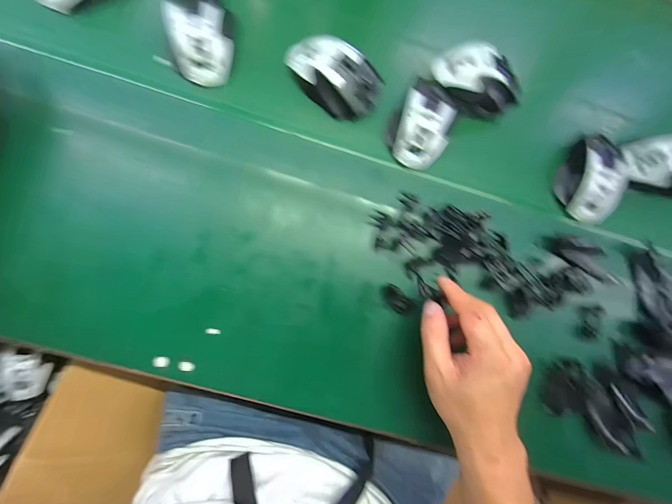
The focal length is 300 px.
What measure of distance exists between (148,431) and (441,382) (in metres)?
0.437

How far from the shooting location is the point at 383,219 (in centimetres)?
35.2

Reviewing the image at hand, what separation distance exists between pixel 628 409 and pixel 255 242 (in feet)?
1.540

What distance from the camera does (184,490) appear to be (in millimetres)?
336

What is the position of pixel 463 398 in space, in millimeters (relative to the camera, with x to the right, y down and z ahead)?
(111, 128, 259)

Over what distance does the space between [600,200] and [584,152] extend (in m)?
0.063

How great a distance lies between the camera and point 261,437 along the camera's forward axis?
37.7cm

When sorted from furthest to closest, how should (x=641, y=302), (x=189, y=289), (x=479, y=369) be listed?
(x=641, y=302), (x=189, y=289), (x=479, y=369)

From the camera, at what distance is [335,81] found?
343mm

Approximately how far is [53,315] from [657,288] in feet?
2.309

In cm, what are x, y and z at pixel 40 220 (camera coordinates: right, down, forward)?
(-32.4, -3.5, 32.6)

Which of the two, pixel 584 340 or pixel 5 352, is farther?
pixel 5 352

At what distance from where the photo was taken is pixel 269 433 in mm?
378

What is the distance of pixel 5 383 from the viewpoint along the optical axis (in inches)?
17.69

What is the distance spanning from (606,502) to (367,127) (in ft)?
3.176

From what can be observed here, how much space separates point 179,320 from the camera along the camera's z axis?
0.327m

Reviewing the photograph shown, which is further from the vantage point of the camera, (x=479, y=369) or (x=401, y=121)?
(x=401, y=121)

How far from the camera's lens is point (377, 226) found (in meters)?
0.352

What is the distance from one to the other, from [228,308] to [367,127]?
276mm

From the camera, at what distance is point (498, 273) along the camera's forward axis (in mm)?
346

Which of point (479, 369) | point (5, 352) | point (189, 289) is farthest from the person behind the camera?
point (5, 352)

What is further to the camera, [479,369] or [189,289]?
[189,289]

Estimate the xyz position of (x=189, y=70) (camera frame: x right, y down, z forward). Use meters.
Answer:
(-0.168, -0.208, 0.342)
